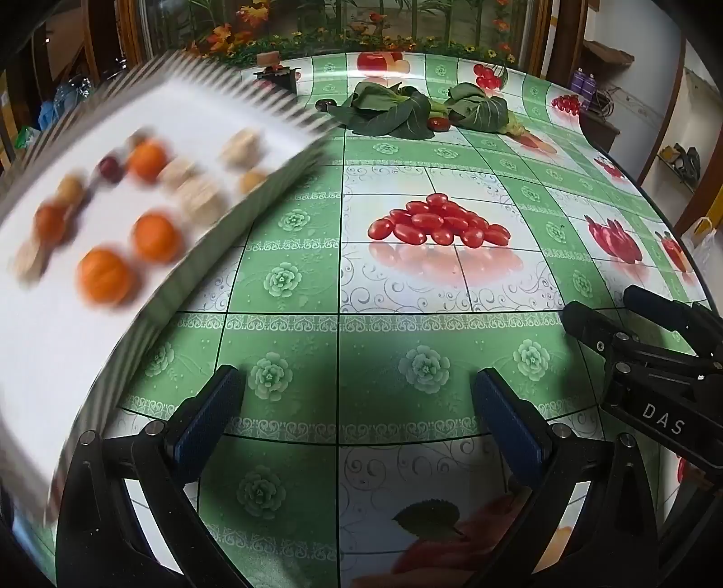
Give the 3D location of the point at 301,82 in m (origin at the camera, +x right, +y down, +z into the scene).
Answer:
(-0.098, -0.369, 0.373)

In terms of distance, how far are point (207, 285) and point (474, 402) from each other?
0.150 meters

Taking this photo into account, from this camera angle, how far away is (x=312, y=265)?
0.150m

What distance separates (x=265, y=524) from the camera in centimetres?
7.5

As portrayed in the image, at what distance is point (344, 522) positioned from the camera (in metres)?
0.078

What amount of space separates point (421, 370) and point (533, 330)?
0.068m

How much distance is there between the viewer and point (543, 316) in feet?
0.433

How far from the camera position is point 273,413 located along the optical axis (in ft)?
0.342

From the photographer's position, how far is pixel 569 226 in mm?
180

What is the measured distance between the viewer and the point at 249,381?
4.41 inches

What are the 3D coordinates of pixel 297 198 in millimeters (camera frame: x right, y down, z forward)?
(-43, -69, 186)

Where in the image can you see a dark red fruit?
(109, 168)

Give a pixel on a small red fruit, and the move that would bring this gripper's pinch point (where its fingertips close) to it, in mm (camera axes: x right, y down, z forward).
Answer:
(437, 123), offset (89, -227, 130)

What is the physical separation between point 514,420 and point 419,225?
129 millimetres

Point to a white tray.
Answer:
[59,326]

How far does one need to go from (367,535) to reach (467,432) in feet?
0.190

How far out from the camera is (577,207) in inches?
7.89

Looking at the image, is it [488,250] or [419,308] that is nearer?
[419,308]

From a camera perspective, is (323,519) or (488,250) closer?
(323,519)

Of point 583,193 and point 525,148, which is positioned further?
point 525,148
